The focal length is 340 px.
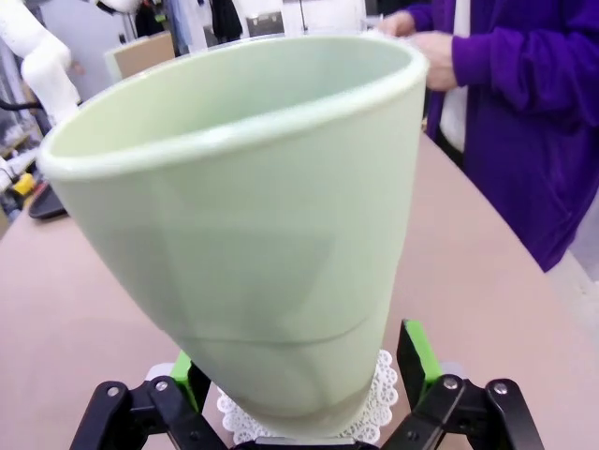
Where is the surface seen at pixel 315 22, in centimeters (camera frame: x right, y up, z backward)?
(13.7, 259.6, -364.1)

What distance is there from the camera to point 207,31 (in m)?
3.349

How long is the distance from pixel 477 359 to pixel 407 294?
0.061 m

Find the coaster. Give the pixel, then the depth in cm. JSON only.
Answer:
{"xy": [383, 392], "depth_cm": 15.8}

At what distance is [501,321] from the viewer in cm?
17.6

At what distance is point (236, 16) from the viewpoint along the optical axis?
324.5 centimetres

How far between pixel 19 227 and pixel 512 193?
72.8 centimetres

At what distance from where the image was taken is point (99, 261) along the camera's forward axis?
10.94 inches

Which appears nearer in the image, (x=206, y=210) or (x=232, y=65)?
(x=206, y=210)

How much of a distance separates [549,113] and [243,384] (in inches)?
18.60

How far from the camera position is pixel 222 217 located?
0.051m

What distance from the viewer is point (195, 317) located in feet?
0.218

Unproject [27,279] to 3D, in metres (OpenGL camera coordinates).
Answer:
(-0.294, -0.049, -0.273)

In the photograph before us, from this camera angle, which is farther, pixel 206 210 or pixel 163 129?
pixel 163 129

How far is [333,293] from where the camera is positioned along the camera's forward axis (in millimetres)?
66

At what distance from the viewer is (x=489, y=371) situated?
15.4 cm

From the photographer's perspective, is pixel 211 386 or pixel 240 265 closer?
pixel 240 265

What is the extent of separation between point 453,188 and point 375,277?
24.7cm

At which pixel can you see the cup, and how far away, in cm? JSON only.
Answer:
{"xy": [263, 216], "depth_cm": 5.2}
